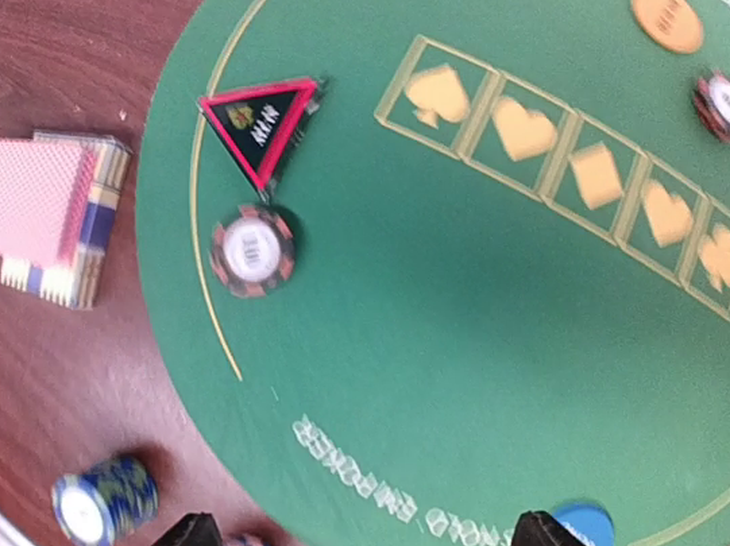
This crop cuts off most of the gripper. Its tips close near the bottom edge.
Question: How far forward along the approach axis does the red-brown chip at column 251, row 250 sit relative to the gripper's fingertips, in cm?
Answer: 13.5 centimetres ahead.

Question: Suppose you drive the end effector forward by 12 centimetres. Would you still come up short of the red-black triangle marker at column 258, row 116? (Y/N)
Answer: Y.

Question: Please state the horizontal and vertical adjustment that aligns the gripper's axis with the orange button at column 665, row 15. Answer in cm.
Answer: In the gripper frame, pointing the fingers straight at the orange button at column 665, row 15 calls for a shift of 18.6 centimetres to the right and 16.6 centimetres up.

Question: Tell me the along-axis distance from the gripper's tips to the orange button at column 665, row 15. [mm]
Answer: It's 190 millimetres.

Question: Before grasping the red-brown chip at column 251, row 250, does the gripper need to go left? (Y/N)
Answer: Y.

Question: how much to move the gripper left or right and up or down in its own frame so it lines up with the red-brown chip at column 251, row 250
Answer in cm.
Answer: Shift 5.1 centimetres to the left and 2.5 centimetres up.

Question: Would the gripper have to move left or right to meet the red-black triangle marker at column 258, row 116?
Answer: Left, I think.

